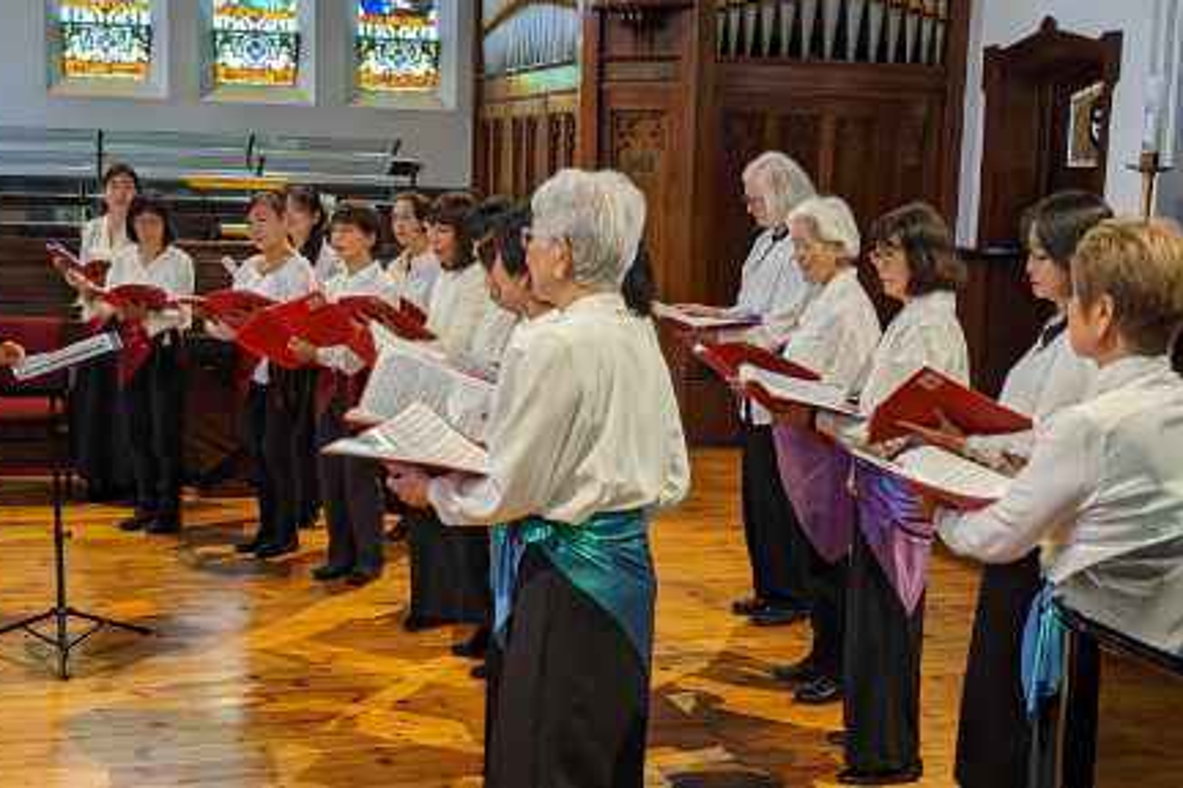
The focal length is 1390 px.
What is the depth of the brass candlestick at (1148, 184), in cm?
542.0
